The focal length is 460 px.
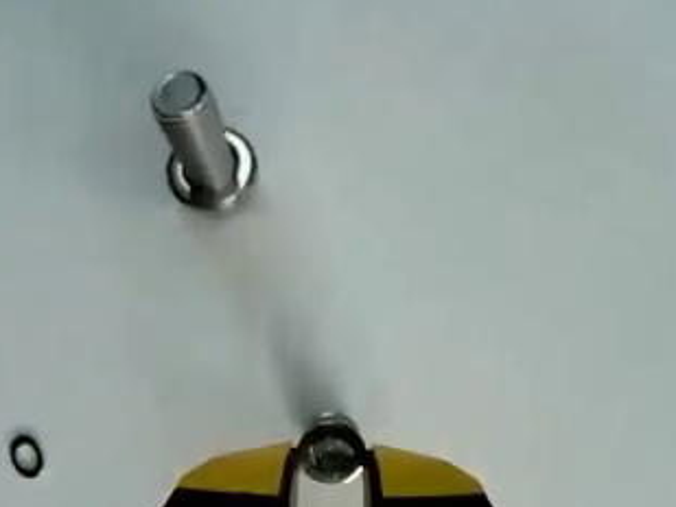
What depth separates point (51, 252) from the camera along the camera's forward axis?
0.177m

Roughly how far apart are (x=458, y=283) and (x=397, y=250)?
0.028m

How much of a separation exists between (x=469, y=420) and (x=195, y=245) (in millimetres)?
128

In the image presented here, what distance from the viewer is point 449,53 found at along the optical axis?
0.219 meters

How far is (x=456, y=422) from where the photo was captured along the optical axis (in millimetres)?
166

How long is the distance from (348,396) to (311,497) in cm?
4.1

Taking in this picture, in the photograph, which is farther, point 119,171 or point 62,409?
point 119,171

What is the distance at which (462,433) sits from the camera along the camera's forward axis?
6.48 inches

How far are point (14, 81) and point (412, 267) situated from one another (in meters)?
0.238

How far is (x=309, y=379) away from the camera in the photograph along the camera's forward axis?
6.63 inches

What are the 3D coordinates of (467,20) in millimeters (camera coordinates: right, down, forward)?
(73, -129, 228)

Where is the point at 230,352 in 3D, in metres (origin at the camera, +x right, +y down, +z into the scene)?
(-0.040, 0.038, 0.170)

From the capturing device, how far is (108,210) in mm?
184

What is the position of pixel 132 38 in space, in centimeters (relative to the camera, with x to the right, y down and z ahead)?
(-11.0, -11.7, 21.4)

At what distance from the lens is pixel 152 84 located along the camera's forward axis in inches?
8.07

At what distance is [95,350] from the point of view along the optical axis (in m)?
0.166

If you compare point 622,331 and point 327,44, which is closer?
point 622,331

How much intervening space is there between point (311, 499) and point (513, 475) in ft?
0.259

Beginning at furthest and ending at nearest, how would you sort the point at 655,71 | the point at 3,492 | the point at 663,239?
the point at 655,71, the point at 663,239, the point at 3,492

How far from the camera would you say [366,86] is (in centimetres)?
20.9

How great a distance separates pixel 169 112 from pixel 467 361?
138 millimetres

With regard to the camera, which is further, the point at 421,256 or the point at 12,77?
the point at 12,77

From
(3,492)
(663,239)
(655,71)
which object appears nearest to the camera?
(3,492)
